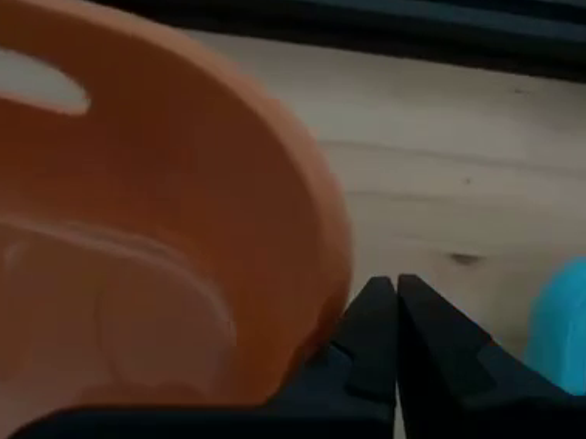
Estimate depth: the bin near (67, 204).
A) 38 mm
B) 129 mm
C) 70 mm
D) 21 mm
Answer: B
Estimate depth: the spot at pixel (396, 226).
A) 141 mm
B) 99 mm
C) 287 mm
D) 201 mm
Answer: A
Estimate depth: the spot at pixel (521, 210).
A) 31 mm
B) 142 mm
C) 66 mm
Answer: B
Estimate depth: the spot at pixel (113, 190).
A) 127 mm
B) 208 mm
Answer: A
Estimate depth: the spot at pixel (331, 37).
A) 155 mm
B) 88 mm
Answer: A
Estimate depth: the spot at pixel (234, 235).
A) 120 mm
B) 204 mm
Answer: A
